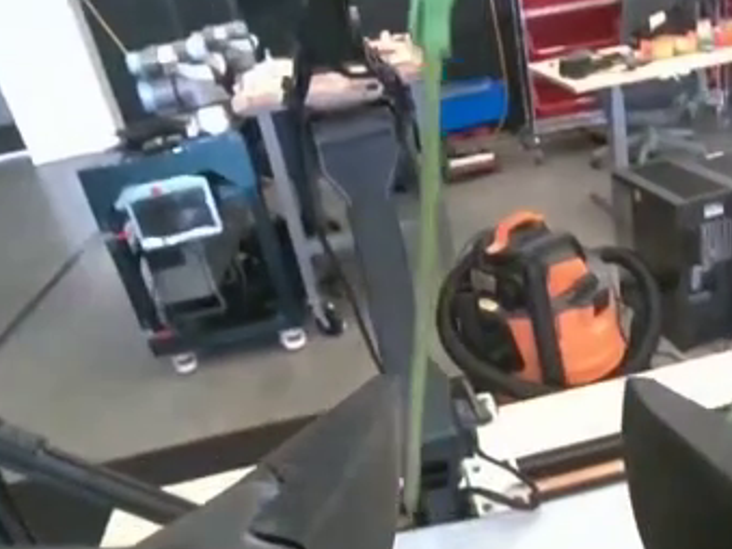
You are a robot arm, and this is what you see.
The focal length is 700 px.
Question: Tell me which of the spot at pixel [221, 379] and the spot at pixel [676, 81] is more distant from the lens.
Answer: spot at pixel [676, 81]

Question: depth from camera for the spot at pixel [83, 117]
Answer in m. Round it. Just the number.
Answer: 4.6

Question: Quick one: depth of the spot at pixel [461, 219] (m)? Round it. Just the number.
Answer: 3.6

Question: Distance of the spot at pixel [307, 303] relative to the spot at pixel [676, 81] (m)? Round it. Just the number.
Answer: 2.3

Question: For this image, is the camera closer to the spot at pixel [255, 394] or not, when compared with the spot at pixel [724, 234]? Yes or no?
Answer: no

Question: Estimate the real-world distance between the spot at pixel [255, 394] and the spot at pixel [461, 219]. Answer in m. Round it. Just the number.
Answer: 1.5

